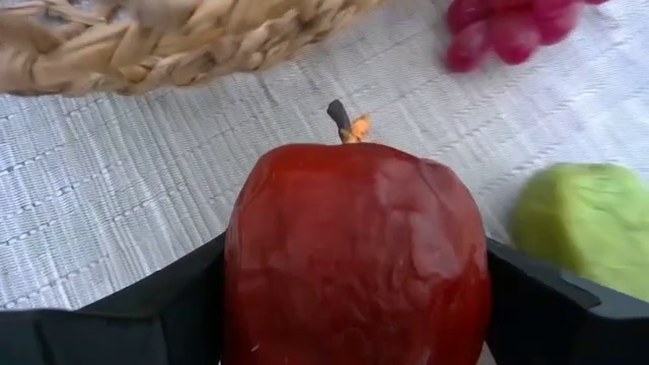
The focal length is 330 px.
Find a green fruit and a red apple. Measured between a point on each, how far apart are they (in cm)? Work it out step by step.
Green fruit: at (588, 228), depth ≈ 10.6 cm
Red apple: at (355, 254), depth ≈ 6.9 cm
Gap in the image plane ≈ 8.0 cm
Depth gap = 10.6 − 6.9 = 3.7 cm
Distance = √(gap in the image plane² + depth gap²) = √(8.0² + 3.7²) = 8.8 cm
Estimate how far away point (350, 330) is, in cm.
6.7
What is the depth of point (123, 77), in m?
0.112
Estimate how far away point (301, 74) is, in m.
0.155
